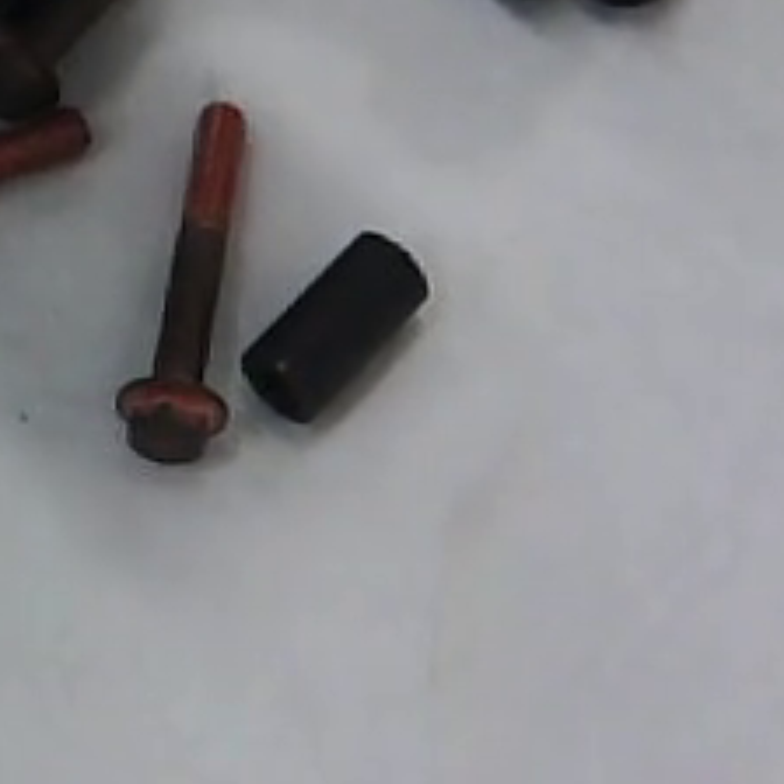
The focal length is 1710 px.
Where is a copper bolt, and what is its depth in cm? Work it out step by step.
Location: (173, 414)
Opposite edges: (167, 464), (190, 170)
Apparent size = sqrt((190 - 167)^2 + (464 - 170)^2) = 295 px
True size: about 4.9 cm
Depth = focal length * true size / apparent size = 1710 * 4.9 / 295 = 28.4 cm
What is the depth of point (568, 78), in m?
0.289
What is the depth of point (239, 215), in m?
0.287
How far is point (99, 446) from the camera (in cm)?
28.6
